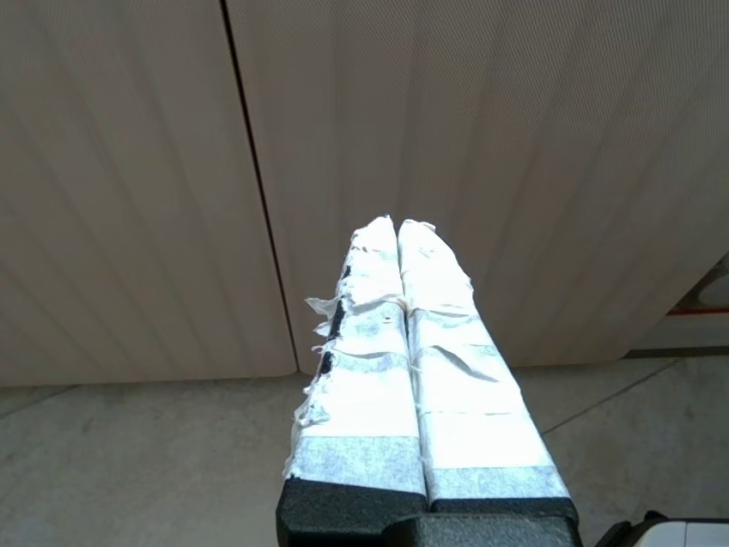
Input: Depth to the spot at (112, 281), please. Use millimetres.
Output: 511
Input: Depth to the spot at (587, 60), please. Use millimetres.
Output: 334
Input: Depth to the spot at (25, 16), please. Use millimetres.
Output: 289
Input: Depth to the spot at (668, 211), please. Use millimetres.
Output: 472
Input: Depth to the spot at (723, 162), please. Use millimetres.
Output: 422
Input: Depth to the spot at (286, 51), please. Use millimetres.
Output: 315
